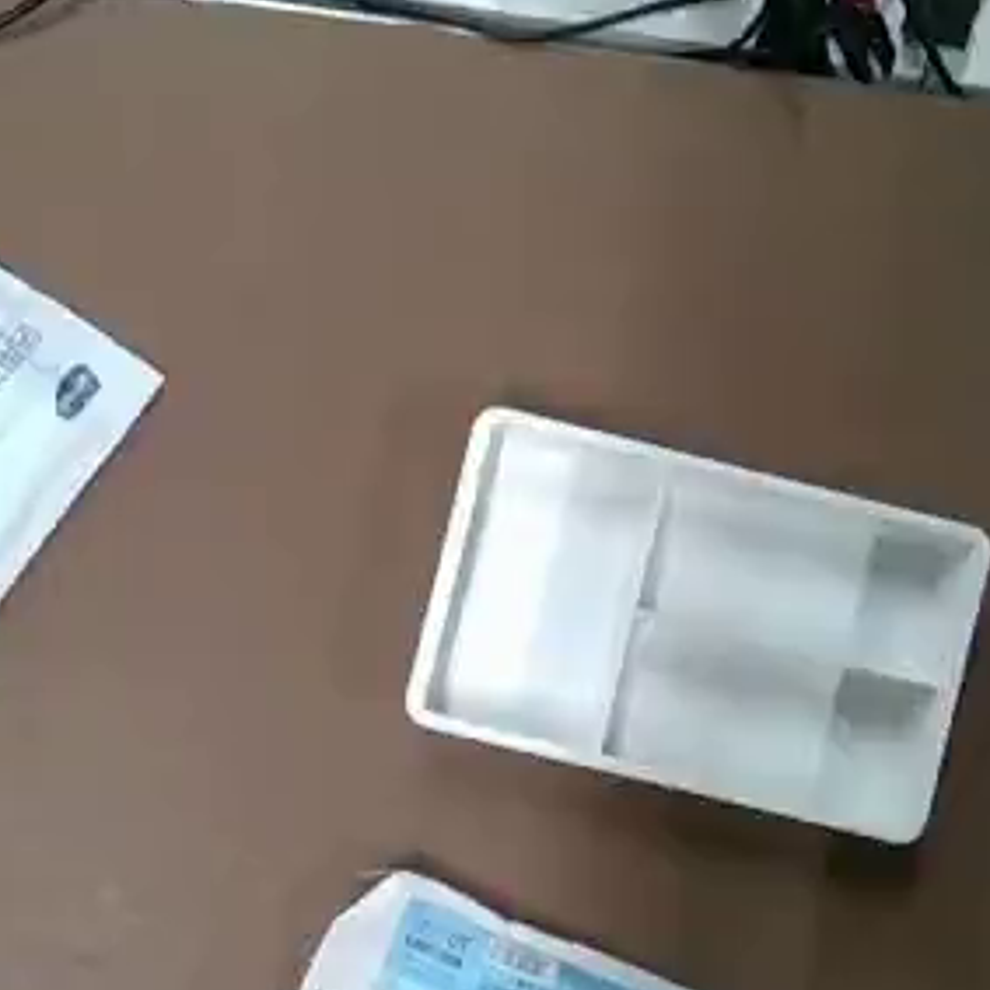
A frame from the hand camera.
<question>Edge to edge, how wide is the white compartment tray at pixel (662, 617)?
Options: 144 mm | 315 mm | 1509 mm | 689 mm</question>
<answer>144 mm</answer>
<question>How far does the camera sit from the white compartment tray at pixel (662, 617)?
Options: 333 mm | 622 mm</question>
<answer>622 mm</answer>
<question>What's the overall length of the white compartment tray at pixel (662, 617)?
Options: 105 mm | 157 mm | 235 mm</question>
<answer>235 mm</answer>
